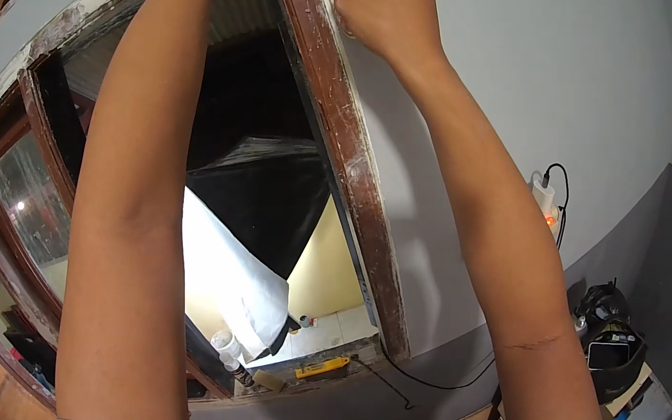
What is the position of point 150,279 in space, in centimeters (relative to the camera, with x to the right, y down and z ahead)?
(-10.8, 4.4, 14.5)

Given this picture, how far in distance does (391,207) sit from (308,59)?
0.22 meters

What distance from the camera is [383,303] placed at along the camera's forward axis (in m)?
0.49

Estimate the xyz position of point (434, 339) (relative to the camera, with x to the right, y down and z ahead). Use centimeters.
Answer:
(22.1, 28.8, 58.1)

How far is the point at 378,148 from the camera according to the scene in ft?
1.20

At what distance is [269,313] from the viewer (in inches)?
29.32

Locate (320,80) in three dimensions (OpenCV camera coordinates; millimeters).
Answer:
(-17, -148, 315)

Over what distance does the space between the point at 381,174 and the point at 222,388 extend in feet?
1.92

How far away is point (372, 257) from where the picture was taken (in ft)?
1.45

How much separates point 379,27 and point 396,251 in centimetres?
33.7

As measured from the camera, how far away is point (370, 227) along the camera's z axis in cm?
41.6

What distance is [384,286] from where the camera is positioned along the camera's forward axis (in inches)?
18.60

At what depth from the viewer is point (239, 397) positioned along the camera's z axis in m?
0.58

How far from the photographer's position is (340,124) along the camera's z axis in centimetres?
34.2

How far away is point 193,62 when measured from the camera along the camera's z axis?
17.5 centimetres

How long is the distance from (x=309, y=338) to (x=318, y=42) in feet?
6.83

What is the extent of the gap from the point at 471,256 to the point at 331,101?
0.750ft
